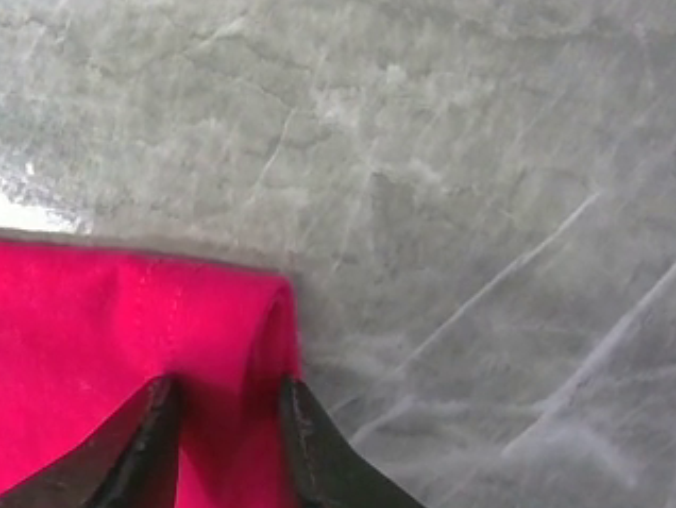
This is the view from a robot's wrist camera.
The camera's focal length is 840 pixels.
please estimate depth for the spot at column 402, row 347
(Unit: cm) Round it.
15
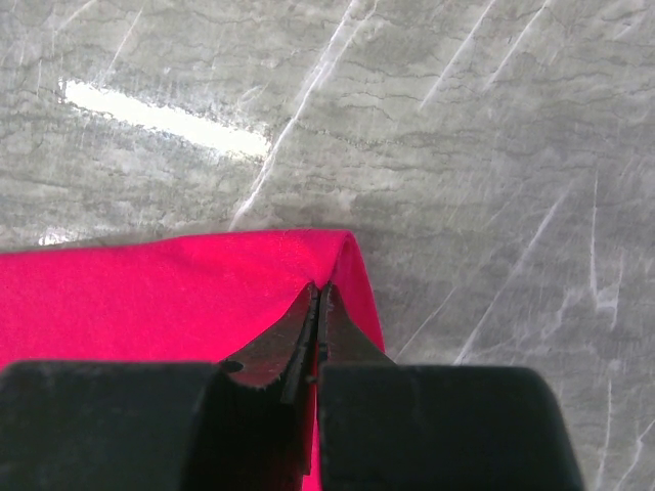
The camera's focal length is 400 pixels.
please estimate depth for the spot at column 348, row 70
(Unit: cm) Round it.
16
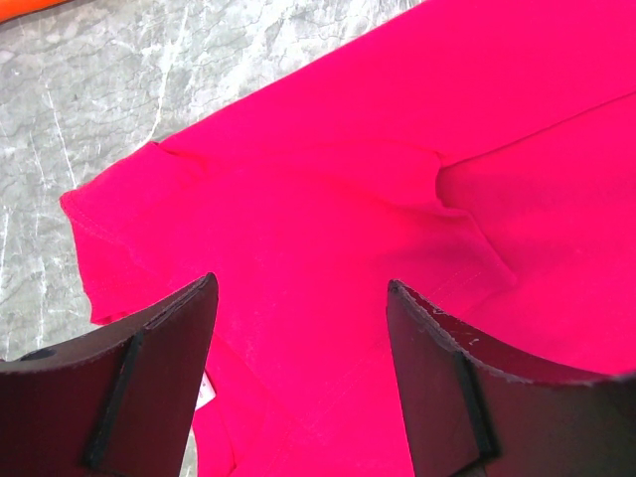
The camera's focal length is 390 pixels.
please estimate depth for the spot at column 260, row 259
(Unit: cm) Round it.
24
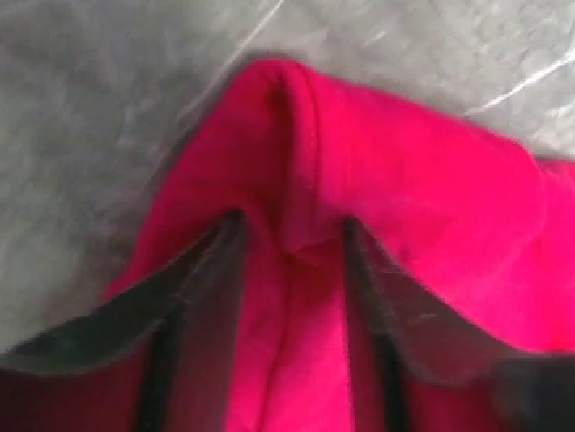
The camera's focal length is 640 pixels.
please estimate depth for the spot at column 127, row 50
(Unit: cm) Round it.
12
